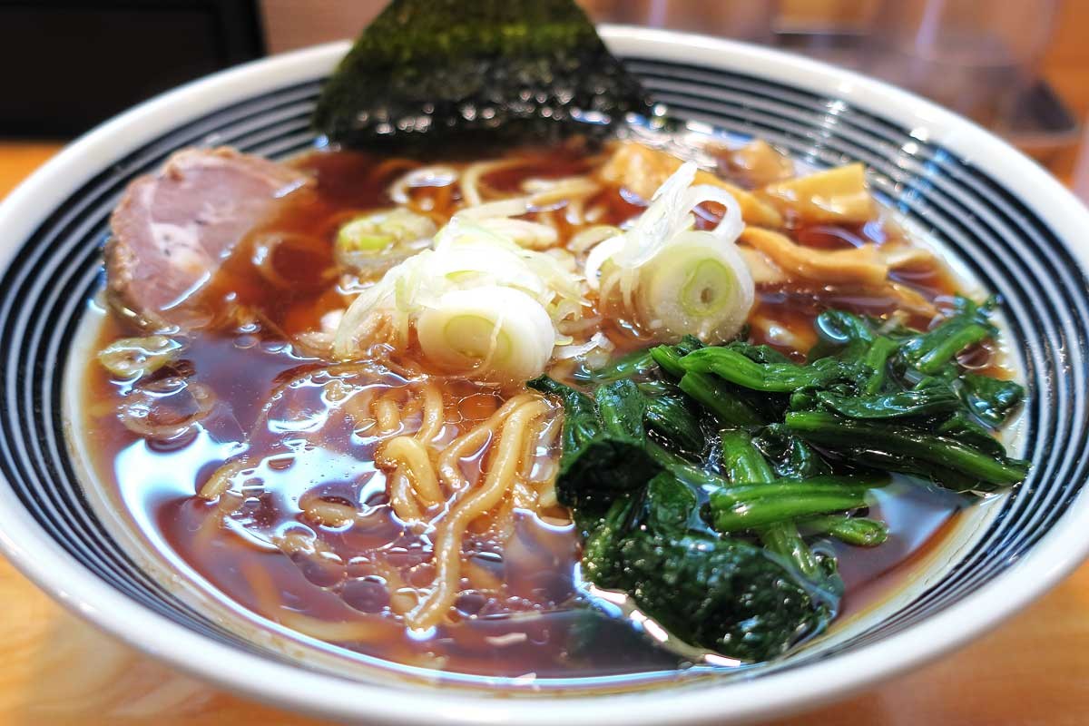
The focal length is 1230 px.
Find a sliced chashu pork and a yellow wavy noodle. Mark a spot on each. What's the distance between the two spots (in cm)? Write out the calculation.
Sliced chashu pork: at (187, 227), depth ~ 28.5 cm
Yellow wavy noodle: at (472, 511), depth ~ 22.4 cm
Gap in the image plane ~ 9.1 cm
Depth gap = 28.5 - 22.4 = 6.1 cm
Straight-line distance = sqrt(gap in the image plane**2 + depth gap**2) = sqrt(9.1**2 + 6.1**2) = 11.0 cm
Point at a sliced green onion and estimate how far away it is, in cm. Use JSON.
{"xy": [486, 334], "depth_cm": 24.7}
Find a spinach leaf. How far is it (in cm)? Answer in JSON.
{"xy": [719, 593], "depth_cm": 19.9}
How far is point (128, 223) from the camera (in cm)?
27.1
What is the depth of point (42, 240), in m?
0.263
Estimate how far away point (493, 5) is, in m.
0.332
